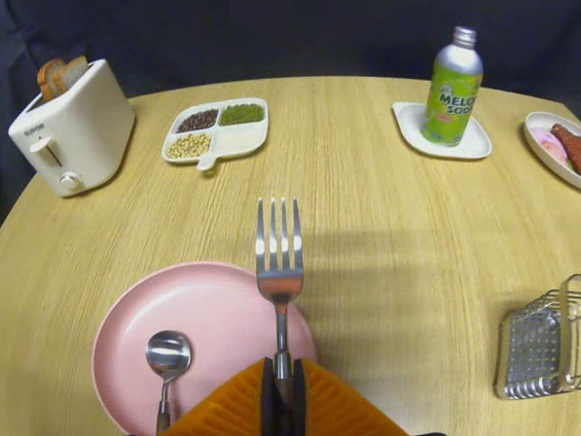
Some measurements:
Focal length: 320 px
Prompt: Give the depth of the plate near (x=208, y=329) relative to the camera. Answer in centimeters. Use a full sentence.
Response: The range from the camera to the plate near (x=208, y=329) is 26.9 cm.

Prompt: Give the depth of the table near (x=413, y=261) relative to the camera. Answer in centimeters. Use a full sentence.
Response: The range from the camera to the table near (x=413, y=261) is 31.2 cm.

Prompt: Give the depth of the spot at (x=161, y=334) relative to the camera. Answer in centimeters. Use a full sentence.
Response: The range from the camera to the spot at (x=161, y=334) is 25.8 cm.

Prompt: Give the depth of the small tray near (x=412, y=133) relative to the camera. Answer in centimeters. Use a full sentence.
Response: The range from the camera to the small tray near (x=412, y=133) is 44.8 cm.

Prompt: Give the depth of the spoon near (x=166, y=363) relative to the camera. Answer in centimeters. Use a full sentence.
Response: The range from the camera to the spoon near (x=166, y=363) is 24.1 cm.

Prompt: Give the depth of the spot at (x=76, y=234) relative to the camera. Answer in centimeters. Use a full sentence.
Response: The range from the camera to the spot at (x=76, y=234) is 37.8 cm.

